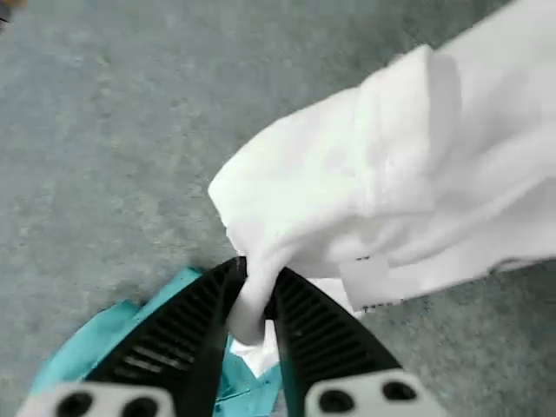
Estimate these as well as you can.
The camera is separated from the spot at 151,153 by 34.2cm.
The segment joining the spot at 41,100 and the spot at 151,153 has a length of 13.6cm.
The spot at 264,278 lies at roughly 12.3cm from the camera.
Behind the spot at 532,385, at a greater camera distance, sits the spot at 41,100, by 12.9cm.
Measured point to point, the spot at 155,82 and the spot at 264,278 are 26.7cm apart.
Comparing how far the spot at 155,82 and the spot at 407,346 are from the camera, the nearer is the spot at 407,346.
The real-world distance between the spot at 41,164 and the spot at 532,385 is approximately 44.1cm.
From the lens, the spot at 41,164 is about 38.5cm away.
